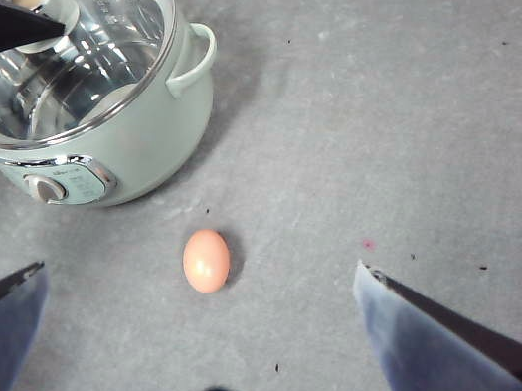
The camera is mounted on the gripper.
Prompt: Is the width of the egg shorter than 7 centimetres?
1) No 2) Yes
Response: 2

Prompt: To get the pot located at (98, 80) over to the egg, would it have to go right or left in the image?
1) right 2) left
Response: 1

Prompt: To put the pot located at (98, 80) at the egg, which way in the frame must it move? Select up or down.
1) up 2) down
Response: 2

